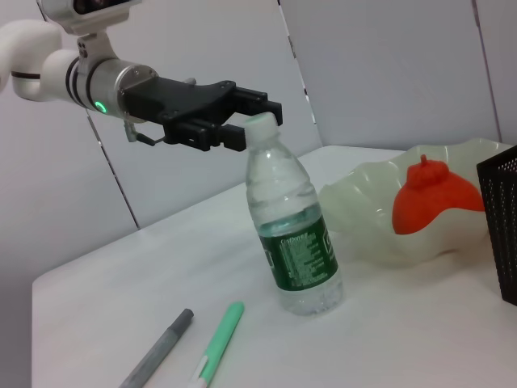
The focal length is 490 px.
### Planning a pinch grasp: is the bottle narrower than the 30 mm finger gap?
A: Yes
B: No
B

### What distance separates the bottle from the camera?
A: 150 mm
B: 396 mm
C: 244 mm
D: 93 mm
B

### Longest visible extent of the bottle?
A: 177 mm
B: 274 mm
A

